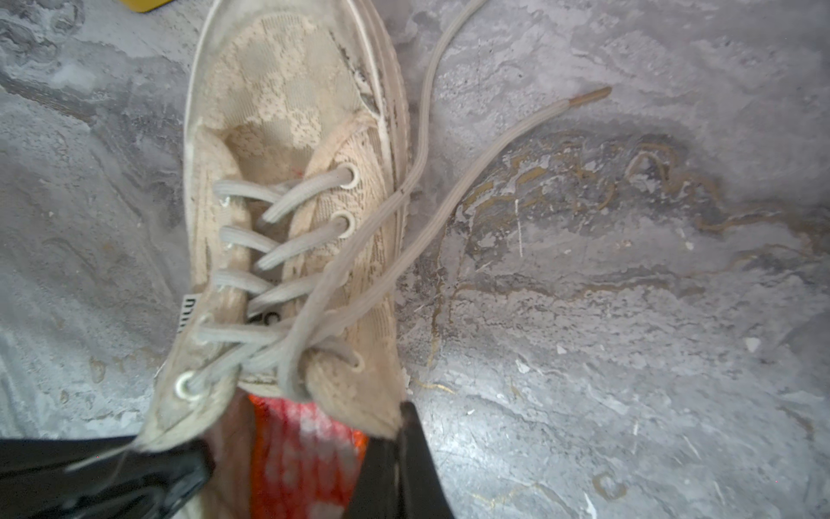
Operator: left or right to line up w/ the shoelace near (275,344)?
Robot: Left.
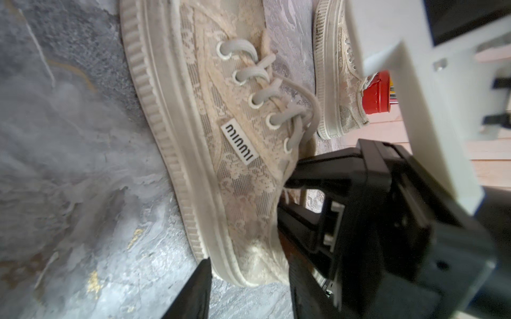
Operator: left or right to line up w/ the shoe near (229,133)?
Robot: Left.
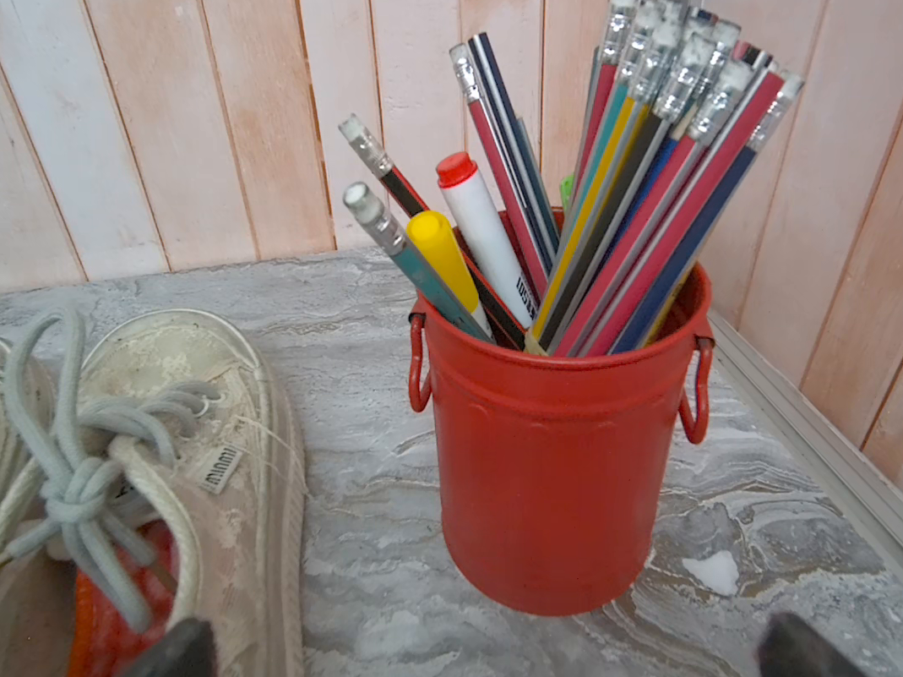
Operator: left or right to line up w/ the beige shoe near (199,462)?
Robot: Left.
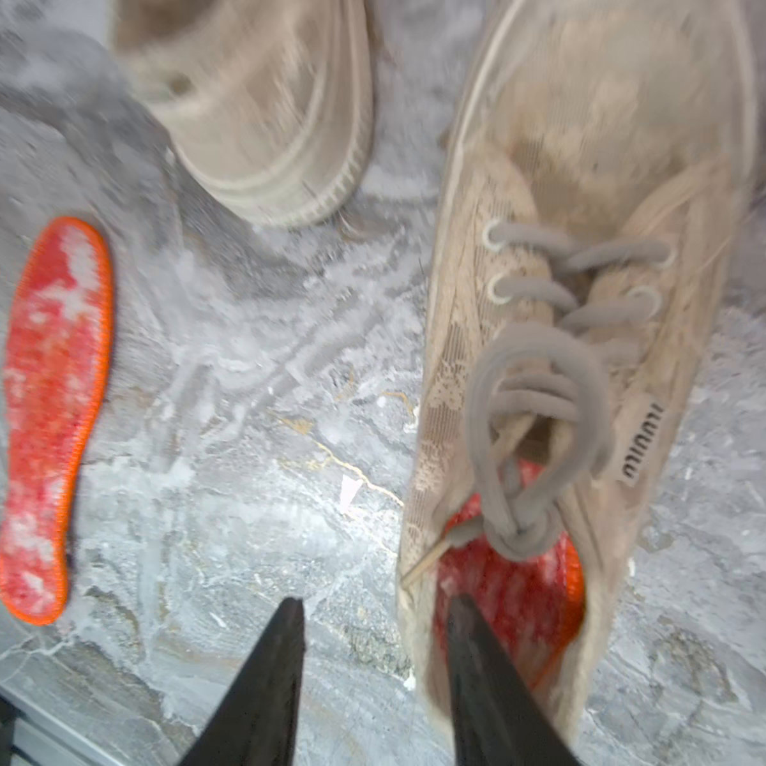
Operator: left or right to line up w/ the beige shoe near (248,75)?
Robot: Left.
